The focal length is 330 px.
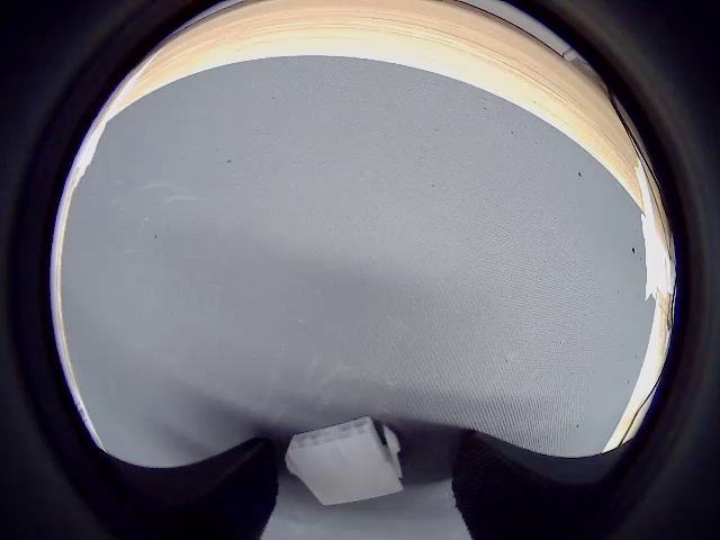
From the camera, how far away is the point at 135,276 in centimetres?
7.5

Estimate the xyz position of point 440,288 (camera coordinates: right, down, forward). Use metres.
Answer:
(0.018, 0.002, 0.074)

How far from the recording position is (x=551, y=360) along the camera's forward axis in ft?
0.245

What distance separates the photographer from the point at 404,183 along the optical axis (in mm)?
73

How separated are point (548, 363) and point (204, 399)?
104mm

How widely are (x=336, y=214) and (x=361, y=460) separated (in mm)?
61

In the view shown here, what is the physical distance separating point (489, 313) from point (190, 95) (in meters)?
0.122

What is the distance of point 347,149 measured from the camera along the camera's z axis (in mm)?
73

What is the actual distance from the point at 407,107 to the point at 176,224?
0.073 meters

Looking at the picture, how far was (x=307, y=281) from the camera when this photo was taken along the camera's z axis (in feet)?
0.244

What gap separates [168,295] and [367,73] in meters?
0.087

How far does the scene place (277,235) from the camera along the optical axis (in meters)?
0.074

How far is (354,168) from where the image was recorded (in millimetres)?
73

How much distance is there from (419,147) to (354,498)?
96 millimetres

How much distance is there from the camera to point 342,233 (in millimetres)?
74

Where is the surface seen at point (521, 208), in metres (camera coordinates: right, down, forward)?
(0.042, -0.019, 0.073)

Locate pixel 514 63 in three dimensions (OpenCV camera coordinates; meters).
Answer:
(0.059, -0.085, 0.071)

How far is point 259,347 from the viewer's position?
75mm
